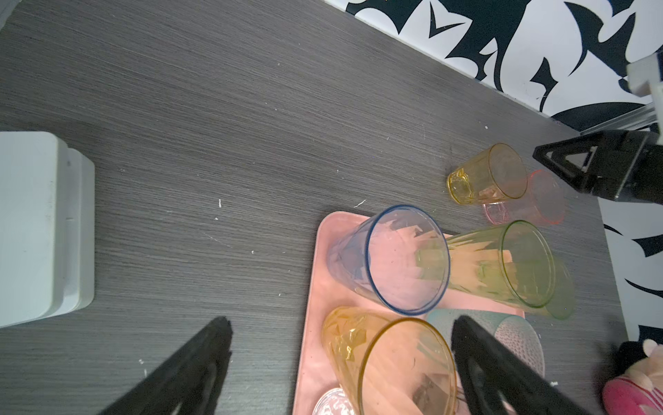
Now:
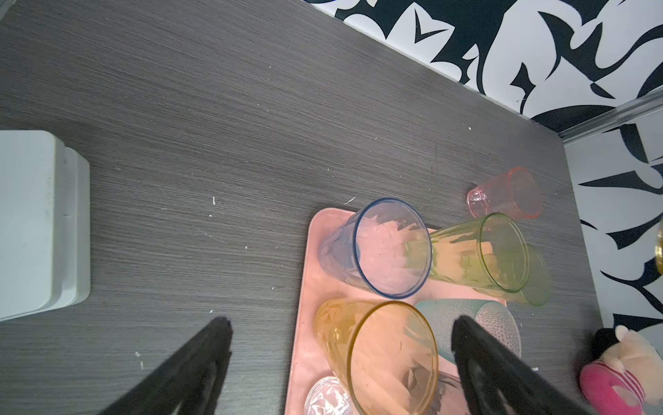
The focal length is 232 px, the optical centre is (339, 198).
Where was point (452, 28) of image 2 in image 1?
[469, 21]
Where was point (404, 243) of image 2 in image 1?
[419, 251]
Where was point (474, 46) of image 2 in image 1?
[493, 40]
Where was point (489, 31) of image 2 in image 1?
[509, 24]
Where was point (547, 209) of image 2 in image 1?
[568, 212]
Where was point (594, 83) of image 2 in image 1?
[622, 79]
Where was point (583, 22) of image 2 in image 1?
[614, 12]
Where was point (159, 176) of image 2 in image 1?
[165, 178]
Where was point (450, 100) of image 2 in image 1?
[465, 97]
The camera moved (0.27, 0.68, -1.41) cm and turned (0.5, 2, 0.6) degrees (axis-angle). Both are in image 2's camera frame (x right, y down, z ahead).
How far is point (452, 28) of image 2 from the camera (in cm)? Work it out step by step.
In image 1: (469, 21)
Lens distortion: small, but non-square pixels can throw off triangulation
Estimated depth ≈ 48.3 cm
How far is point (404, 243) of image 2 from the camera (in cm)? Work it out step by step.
In image 1: (419, 251)
Lens distortion: small
Corrected for the turn = (419, 251) rotated by (-0.5, -2, -0.6) degrees = (411, 252)
Parallax in y = 252 - 243 = 9 px, too small to triangulate
Estimated depth ≈ 25.1 cm
